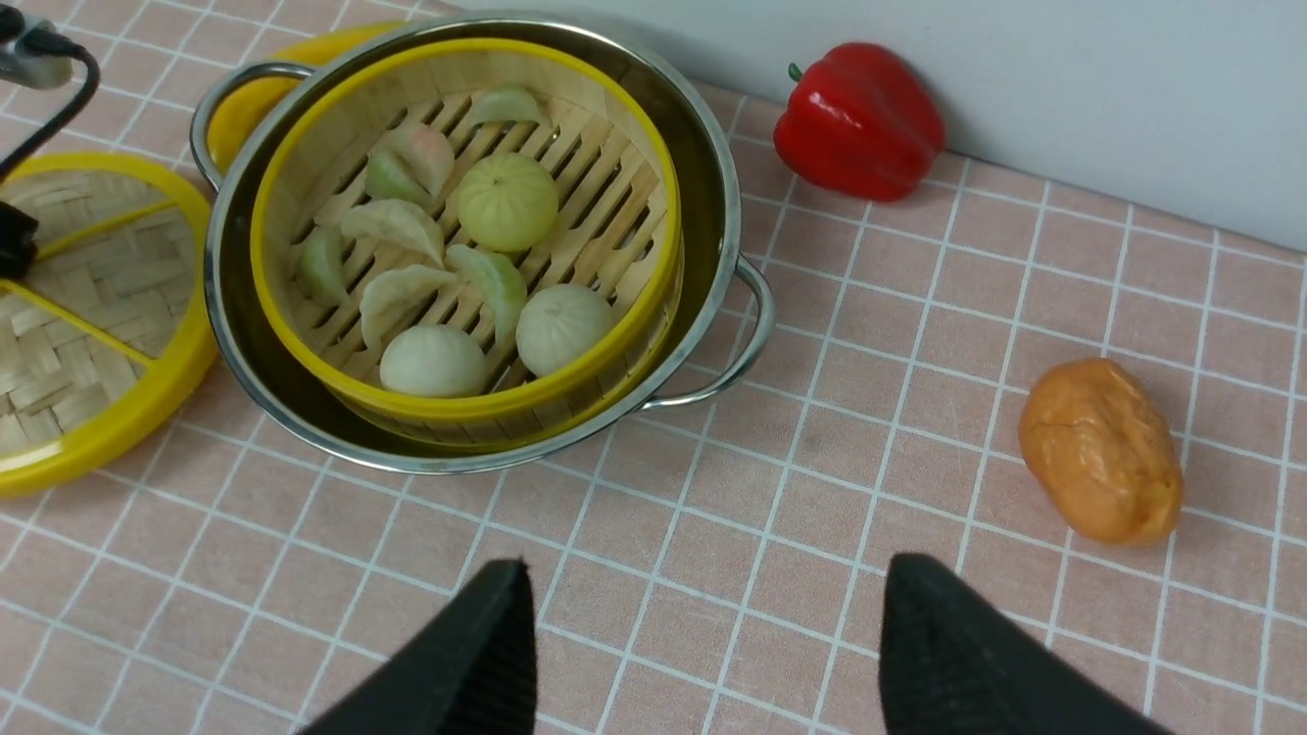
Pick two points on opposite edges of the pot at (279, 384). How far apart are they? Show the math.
Physical size: about 27.7 cm
Opposite edges: (207, 309), (735, 175)
Size in pixels = sqrt((735 - 207)^2 + (309 - 175)^2) = 545 px
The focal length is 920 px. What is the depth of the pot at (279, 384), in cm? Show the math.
Depth = focal length * physical size / size in pixels = 920 * 27.7 / 545 = 46.8 cm
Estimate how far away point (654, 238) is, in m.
0.483
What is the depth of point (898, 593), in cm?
10.8
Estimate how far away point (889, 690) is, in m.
0.113
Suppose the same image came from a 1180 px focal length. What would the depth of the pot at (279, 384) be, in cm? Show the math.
Depth = focal length * physical size / size in pixels = 1180 * 27.7 / 545 = 60.0 cm
